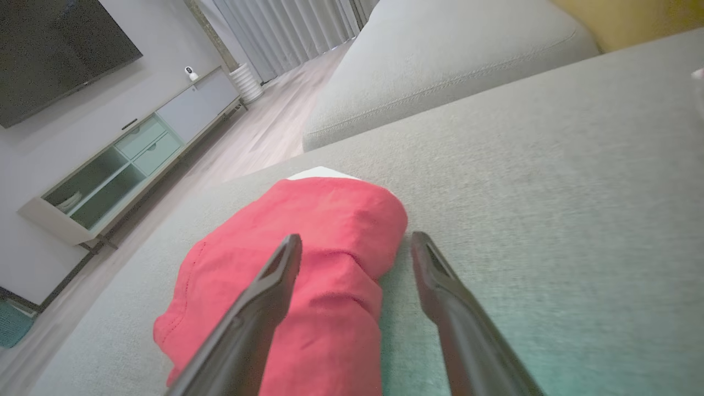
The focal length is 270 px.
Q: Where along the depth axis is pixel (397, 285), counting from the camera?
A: 16.7 cm.
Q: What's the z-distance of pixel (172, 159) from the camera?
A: 210.2 cm.
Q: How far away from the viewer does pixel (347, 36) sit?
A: 318.6 cm.
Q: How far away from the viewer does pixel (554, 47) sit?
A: 40.3 cm.
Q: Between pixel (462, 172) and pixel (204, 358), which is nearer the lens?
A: Pixel (204, 358).
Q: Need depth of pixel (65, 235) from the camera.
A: 161.0 cm.
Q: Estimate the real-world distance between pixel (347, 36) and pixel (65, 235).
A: 326.2 cm.
